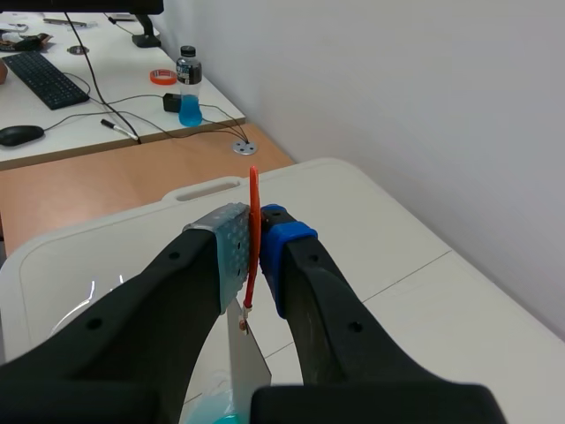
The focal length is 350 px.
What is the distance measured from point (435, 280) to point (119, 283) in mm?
400

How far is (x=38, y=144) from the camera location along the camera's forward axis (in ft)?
2.871

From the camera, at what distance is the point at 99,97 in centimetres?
108.0

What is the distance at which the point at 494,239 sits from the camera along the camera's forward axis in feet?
1.908

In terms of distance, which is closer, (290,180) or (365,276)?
(365,276)

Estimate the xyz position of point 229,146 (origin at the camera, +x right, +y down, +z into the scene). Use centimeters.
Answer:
(-16.8, -18.6, 100.9)

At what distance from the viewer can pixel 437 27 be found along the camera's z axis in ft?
1.814

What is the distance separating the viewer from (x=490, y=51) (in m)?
0.501

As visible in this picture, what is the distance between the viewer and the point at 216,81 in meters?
1.264

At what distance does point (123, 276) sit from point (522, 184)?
1.887 ft

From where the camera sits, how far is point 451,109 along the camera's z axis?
0.576 m

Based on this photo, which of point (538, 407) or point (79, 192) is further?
point (79, 192)

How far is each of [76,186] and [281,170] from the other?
52.9 cm

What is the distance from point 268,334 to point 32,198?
68.5cm

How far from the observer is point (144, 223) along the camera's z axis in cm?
46.1

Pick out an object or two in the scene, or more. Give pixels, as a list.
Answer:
- orange handle (253, 188)

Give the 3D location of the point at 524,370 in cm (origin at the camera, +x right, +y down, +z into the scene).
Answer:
(27.0, 18.3, 38.8)
